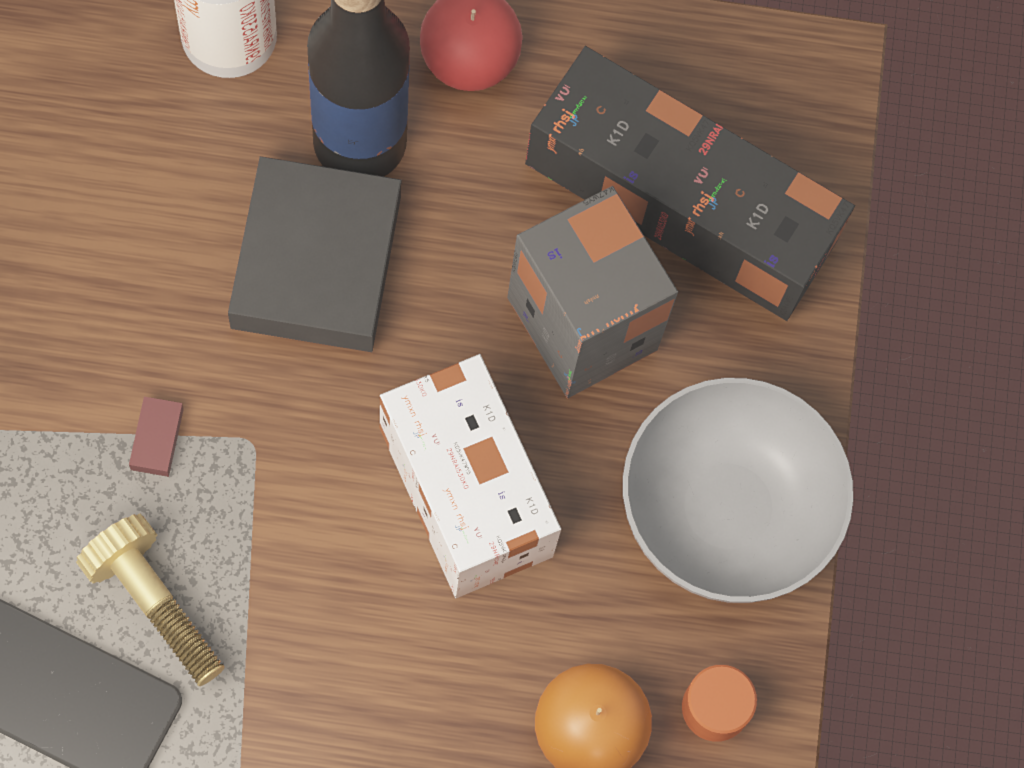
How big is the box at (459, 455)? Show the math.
True span ~ 12.9 cm
Opposite edges: (425, 377), (512, 573)
Span in the image = sqrt((512 - 425)**2 + (573 - 377)**2) = 214 px
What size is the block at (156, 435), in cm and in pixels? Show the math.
True span ~ 4.6 cm
Opposite edges: (148, 472), (164, 400)
Span in the image = sqrt((164 - 148)**2 + (472 - 400)**2) = 74 px
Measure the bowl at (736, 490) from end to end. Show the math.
True span ~ 13.7 cm
Opposite edges: (623, 490), (852, 490)
Span in the image = 852 - 623 = 229 px
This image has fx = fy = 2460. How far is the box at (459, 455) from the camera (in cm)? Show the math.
Distance = focal length * true span / span in the image = 2460 * 12.9 / 214 = 148.3 cm
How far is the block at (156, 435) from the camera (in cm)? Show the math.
Distance = focal length * true span / span in the image = 2460 * 4.6 / 74 = 152.9 cm
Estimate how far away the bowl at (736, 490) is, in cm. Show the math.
Distance = focal length * true span / span in the image = 2460 * 13.7 / 229 = 147.2 cm
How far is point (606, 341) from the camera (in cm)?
145.0
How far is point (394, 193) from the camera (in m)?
1.528
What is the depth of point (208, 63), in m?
1.564
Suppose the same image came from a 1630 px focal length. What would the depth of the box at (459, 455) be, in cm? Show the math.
Distance = focal length * true span / span in the image = 1630 * 12.9 / 214 = 98.3 cm
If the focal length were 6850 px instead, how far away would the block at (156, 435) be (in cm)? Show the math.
Distance = focal length * true span / span in the image = 6850 * 4.6 / 74 = 425.8 cm
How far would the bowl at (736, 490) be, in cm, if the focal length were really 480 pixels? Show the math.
Distance = focal length * true span / span in the image = 480 * 13.7 / 229 = 28.7 cm
